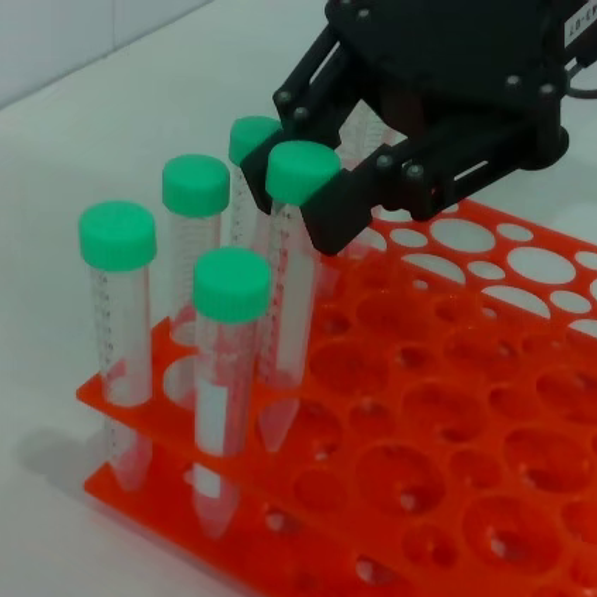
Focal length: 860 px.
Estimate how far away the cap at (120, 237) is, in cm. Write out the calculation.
Real size ≈ 2.0 cm
Endpoints: (79, 237), (155, 237)
Apparent size = 155 - 79 = 76 px
Depth = focal length × real size / apparent size = 860 × 2.0 / 76 = 22.6 cm
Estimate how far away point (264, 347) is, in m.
0.275
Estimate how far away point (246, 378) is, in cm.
23.9
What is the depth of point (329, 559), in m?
0.284
